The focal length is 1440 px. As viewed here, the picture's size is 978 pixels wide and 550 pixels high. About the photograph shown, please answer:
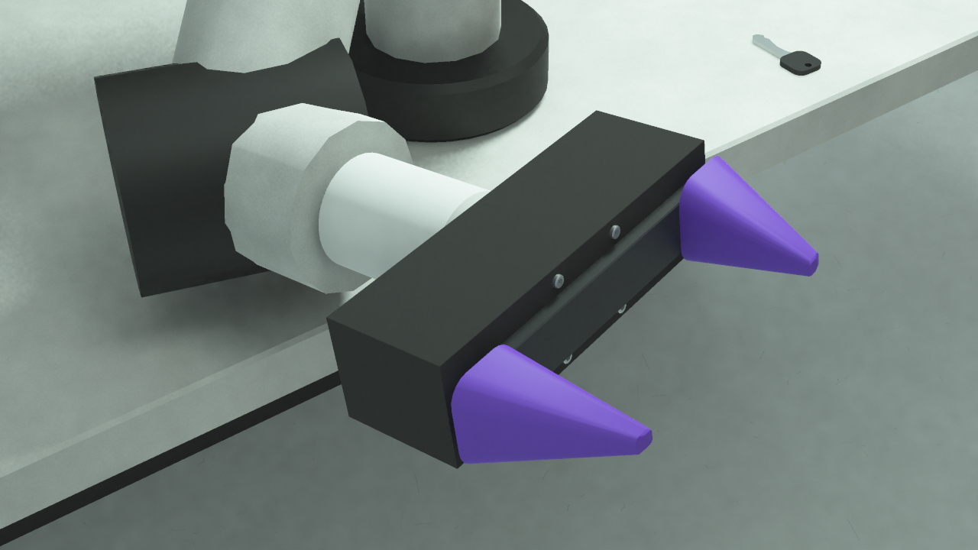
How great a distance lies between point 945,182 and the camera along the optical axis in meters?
2.083

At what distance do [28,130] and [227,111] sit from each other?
23.6cm

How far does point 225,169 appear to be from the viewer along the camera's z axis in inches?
22.39

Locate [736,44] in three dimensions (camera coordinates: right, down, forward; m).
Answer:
(0.143, -0.133, 0.829)

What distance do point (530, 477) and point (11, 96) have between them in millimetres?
953

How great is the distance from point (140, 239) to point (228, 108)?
0.205 feet

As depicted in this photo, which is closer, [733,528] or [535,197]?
[535,197]

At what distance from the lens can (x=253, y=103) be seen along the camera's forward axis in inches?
22.69

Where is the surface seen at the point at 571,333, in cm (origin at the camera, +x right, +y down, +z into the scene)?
(2.8, 2.0, 49.8)

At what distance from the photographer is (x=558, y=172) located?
53.8 centimetres

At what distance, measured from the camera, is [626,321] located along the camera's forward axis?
1844 millimetres

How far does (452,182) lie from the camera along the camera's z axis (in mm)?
542

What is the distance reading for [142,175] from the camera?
0.561 meters

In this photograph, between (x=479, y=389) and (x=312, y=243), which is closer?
(x=479, y=389)

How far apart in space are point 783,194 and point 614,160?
1571mm

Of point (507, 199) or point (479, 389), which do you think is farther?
point (507, 199)

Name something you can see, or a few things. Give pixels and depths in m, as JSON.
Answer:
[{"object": "key", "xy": [789, 59], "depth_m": 0.809}]

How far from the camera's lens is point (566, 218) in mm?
512
